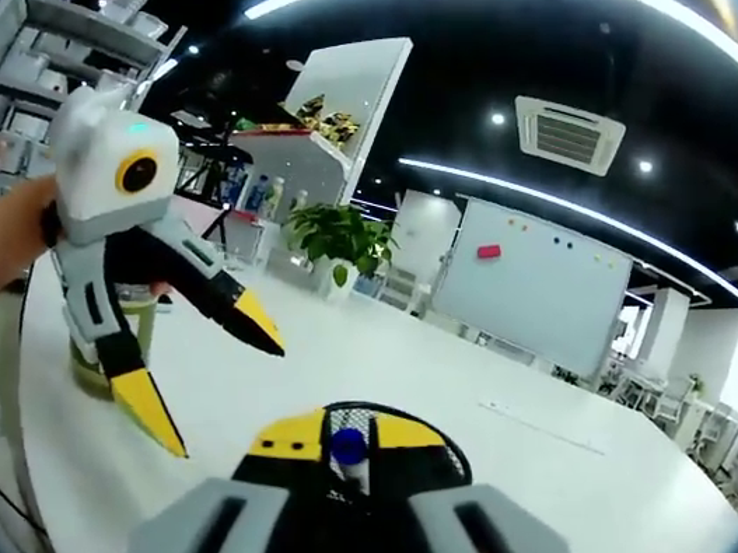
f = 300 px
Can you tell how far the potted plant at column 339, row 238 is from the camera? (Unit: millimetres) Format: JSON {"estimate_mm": 906}
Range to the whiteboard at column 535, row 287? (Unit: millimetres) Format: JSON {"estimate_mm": 1187}
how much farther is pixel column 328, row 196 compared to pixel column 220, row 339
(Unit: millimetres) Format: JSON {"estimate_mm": 894}
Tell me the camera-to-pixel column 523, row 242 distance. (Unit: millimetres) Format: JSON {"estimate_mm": 1229}
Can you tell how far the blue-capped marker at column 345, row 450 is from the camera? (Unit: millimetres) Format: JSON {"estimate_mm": 100}
